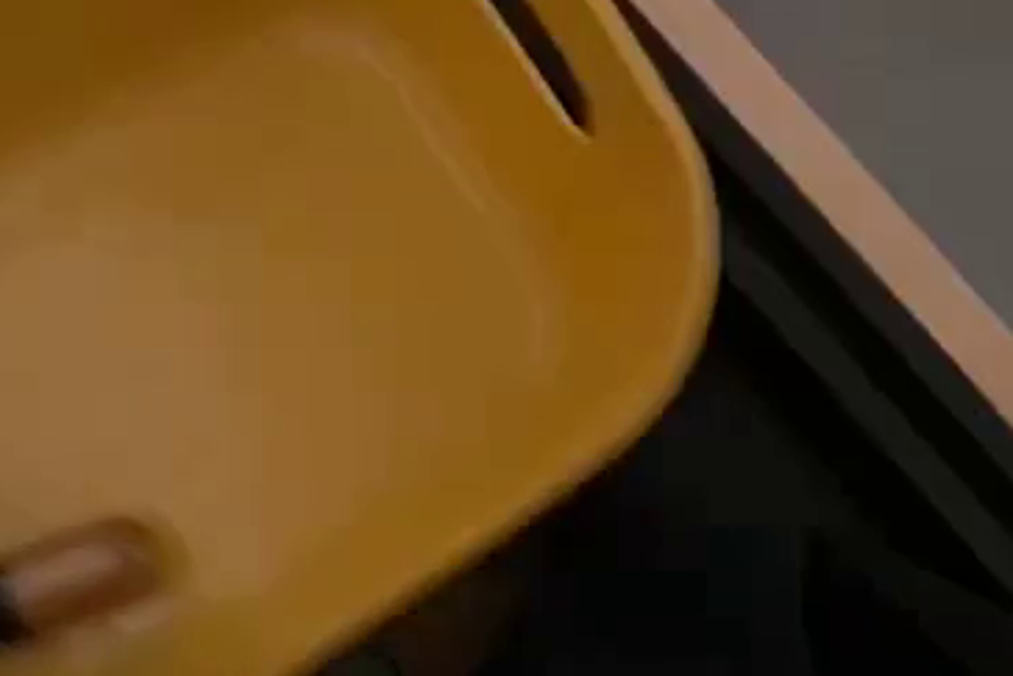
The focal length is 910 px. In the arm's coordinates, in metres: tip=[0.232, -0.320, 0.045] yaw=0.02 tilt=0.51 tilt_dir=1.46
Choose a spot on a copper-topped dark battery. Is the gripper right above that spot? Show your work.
Copper-topped dark battery: pixel (76, 574)
Going straight down, the gripper lands at: (623, 553)
Offset right in the image ≈ -0.086 m
Offset up in the image ≈ -0.003 m
Image right, in the arm's axes = (cos(yaw), sin(yaw)) = (cos(0.02), sin(0.02)) = (1.000, 0.020)
Image up, in the arm's axes = (-sin(yaw), cos(yaw)) = (-0.020, 1.000)
Move = offset right × image right + offset up × image up = -0.086 × (1.000, 0.020) + (-0.003) × (-0.020, 1.000) = (-0.086, -0.005) m
Goal = tip + move = (0.232, -0.320) + (-0.086, -0.005) = (0.146, -0.325) m
Distance to move = √((-0.086)² + (-0.005)²) = 0.086 m
Lined up (within 0.02 m)? 0.086 ≥ 0.02, so no
